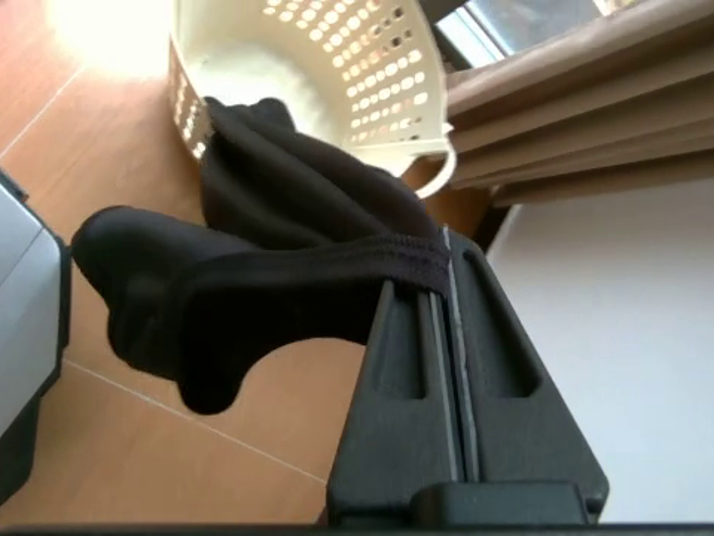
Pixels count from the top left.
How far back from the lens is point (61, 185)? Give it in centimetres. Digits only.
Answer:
81.5
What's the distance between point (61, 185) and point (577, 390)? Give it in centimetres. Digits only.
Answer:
90.2
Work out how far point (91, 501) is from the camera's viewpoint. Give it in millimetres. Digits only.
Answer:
847
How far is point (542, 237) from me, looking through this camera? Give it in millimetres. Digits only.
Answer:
1023
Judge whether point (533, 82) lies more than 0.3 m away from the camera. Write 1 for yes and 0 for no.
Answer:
1
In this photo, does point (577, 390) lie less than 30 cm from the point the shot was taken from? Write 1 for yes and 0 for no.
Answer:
0
